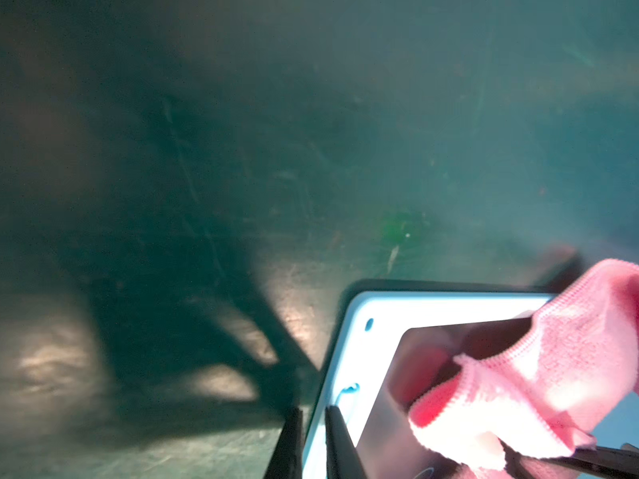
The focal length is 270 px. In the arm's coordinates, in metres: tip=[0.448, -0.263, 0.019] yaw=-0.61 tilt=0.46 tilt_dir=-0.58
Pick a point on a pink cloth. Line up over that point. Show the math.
Pink cloth: at (531, 384)
Where the gripper would land: (317, 395)
Gap right in the image ≈ 0.118 m
Gap up in the image ≈ -0.040 m (measured parallel to the ground, though from here the point appears above the landing spot)
Image right, in the arm's axes = (cos(yaw), sin(yaw)) = (cos(-0.61), sin(-0.61)) = (0.820, -0.573)
Image up, in the arm's axes = (-sin(yaw), cos(yaw)) = (0.573, 0.820)
Move = gap right × image right + gap up × image up = 0.118 × (0.820, -0.573) + (-0.040) × (0.573, 0.820) = (0.074, -0.100) m
New position = tip + move = (0.448, -0.263) + (0.074, -0.100) = (0.522, -0.363) m
Distance to move = √(0.074² + (-0.100)²) = 0.124 m
Lined up already (within 0.02 m)? 0.124 ≥ 0.02, so no
